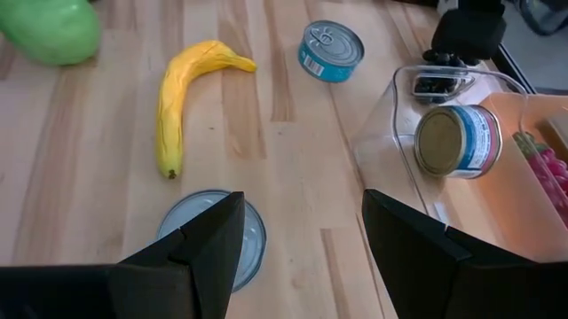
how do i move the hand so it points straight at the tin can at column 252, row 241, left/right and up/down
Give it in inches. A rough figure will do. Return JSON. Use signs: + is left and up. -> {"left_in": 1, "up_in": -4}
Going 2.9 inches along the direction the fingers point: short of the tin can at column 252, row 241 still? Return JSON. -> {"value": true}
